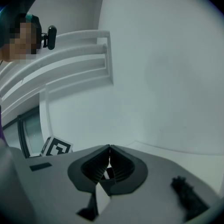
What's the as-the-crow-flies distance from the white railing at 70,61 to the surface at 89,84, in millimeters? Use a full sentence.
Measured in 3D, the distance from the white railing at 70,61 to the surface at 89,84 is 430 mm.
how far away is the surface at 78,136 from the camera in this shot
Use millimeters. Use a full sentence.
Relative to the camera, the surface at 78,136 sits at a depth of 652 mm.
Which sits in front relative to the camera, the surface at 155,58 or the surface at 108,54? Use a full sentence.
Weighing the surface at 155,58 against the surface at 108,54 for camera distance, the nearer is the surface at 155,58.
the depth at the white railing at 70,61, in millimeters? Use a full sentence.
Along the camera's viewing axis, the white railing at 70,61 is 677 mm out.
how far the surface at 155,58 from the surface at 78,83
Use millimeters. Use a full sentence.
The distance from the surface at 155,58 to the surface at 78,83 is 878 mm.
